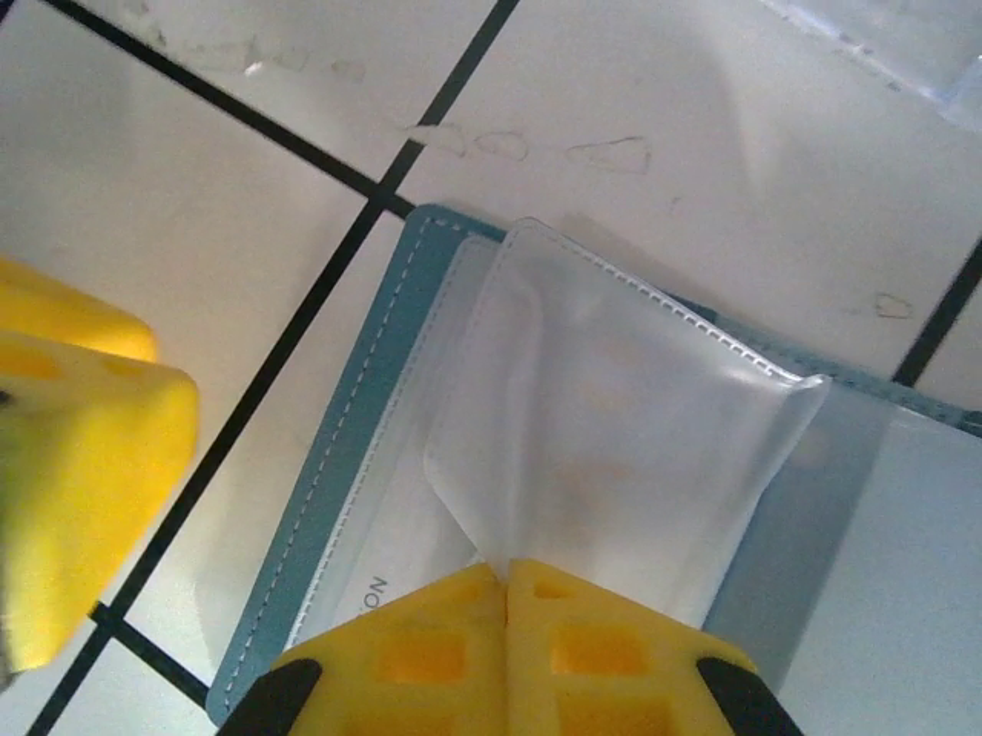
In this photo, the way the translucent stitched plastic sleeve seen at (631, 416) must go, left or right, to reach the teal-blue folding card holder seen at (344, 430) is left.
If the pale whitish-grey credit card seen at (392, 528) were picked up and set down at the translucent stitched plastic sleeve seen at (631, 416), it would have traveled across the image to the right.
For the translucent stitched plastic sleeve seen at (631, 416) versus the pale whitish-grey credit card seen at (392, 528) in the camera frame, the vertical direction is up.
